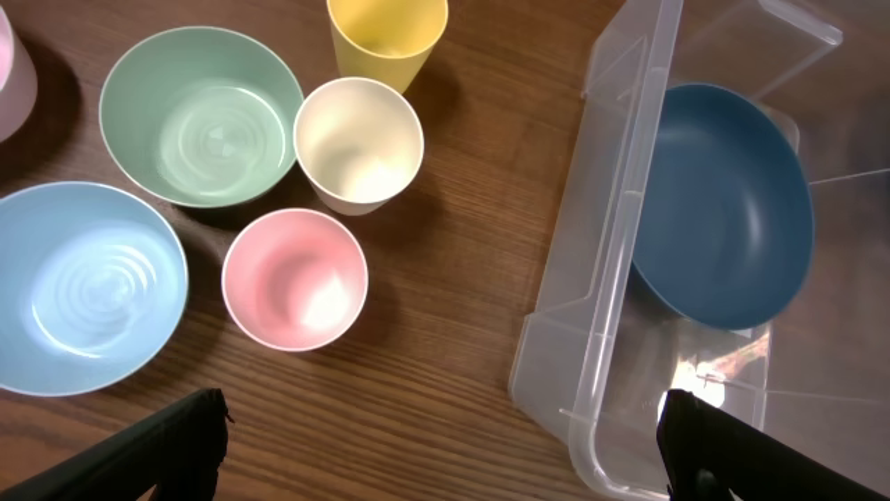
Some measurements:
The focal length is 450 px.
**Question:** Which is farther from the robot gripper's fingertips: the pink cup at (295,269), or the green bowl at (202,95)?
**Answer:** the green bowl

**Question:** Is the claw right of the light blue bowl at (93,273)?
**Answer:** yes

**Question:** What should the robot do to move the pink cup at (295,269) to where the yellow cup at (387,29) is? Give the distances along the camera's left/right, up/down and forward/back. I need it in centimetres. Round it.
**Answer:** right by 6 cm / up by 18 cm / forward by 3 cm

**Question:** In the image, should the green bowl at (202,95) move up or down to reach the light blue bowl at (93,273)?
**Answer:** down

